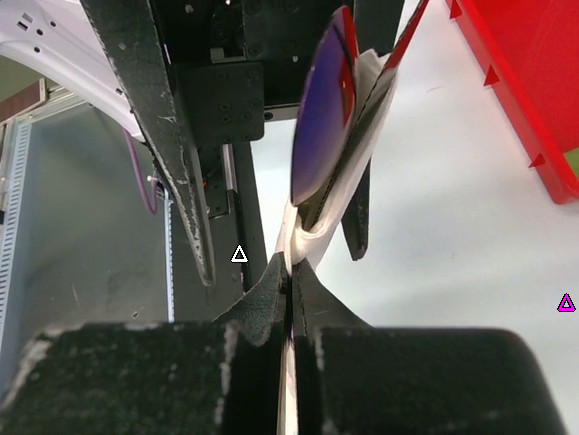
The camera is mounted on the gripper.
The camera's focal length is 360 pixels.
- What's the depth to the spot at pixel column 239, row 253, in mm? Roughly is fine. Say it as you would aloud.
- five hundred forty-seven millimetres
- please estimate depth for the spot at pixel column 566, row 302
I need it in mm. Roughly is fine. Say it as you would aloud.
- four hundred thirteen millimetres
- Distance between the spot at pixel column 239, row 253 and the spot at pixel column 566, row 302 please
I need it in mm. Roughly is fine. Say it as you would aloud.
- four hundred thirty millimetres
